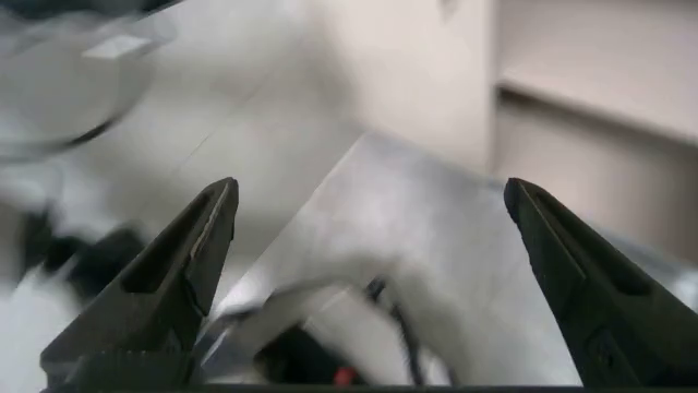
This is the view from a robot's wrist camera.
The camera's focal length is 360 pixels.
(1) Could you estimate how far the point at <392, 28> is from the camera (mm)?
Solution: 525 mm
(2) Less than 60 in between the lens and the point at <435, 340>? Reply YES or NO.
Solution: YES
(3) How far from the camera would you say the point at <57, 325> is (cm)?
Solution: 66.7 cm
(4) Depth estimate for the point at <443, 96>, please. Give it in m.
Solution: 0.571 m
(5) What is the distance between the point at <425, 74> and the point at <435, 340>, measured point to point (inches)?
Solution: 22.3 in
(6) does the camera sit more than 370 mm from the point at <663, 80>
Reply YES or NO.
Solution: YES
